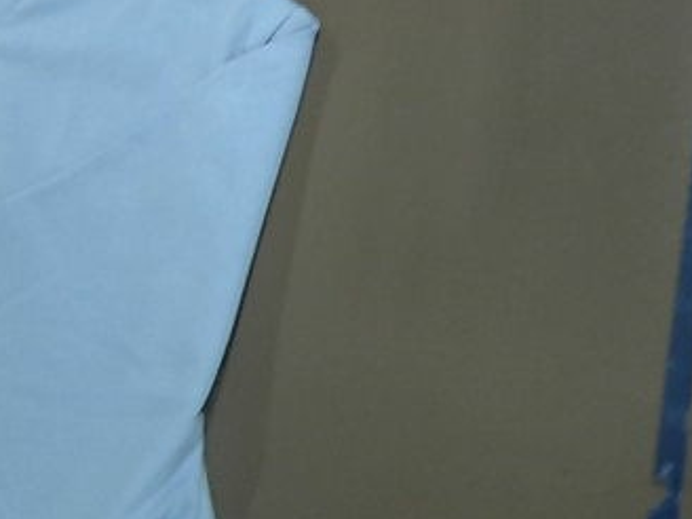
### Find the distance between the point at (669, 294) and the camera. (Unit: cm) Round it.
34 cm

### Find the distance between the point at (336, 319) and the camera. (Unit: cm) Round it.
38 cm

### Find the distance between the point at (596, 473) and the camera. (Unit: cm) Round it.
33 cm

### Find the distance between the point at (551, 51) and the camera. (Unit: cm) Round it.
38 cm

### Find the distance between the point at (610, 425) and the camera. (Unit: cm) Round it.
34 cm

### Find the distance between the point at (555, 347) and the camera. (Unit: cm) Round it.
35 cm

